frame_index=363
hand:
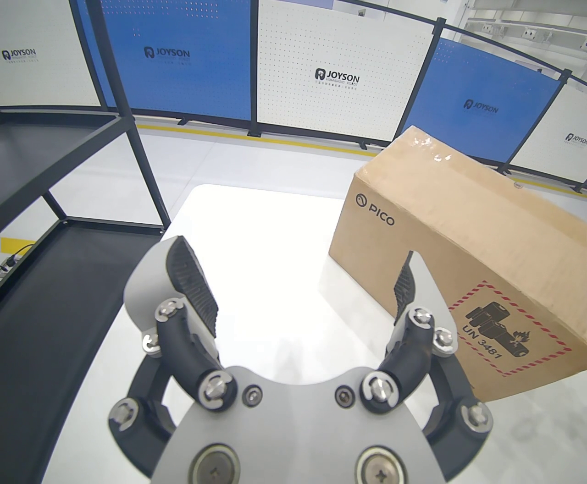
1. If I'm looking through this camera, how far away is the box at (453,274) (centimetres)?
23.5
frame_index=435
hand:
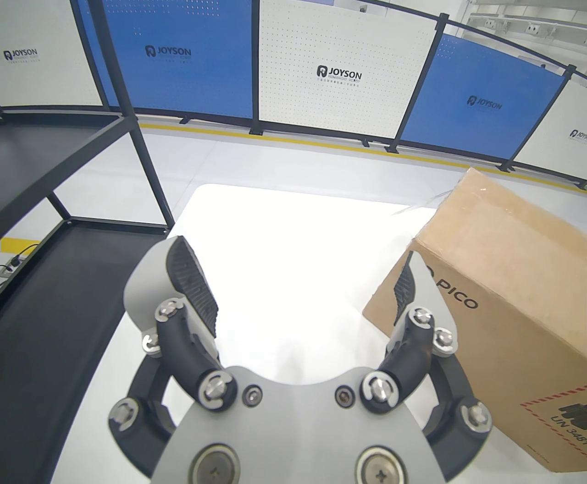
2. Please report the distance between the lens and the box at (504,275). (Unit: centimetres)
18.9
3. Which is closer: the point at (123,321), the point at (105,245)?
point at (123,321)
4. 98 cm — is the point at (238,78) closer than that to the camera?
no
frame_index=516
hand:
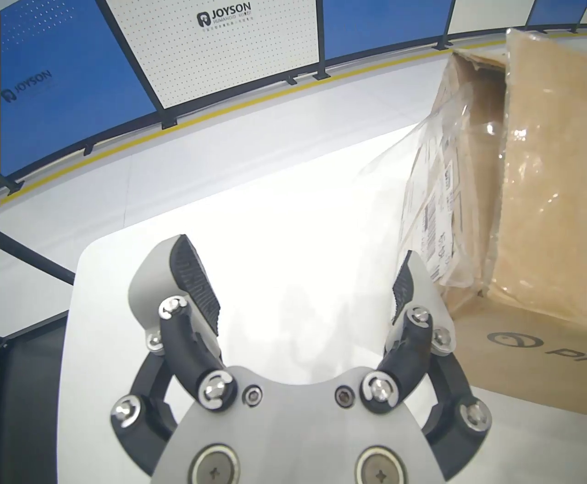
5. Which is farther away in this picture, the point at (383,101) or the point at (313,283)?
point at (383,101)
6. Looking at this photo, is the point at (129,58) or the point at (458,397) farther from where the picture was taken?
point at (129,58)
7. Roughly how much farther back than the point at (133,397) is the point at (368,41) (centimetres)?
193.8
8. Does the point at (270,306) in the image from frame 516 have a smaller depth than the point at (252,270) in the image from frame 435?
yes
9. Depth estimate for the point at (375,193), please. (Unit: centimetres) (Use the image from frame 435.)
180.7
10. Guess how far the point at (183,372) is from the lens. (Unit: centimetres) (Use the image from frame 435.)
6.5
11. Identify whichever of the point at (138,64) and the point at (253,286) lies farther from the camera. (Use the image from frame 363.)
point at (138,64)
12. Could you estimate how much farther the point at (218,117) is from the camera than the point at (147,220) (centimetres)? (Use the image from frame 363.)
92.9
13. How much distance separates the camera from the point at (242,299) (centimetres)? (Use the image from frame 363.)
32.5
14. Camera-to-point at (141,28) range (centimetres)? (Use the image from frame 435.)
163.6
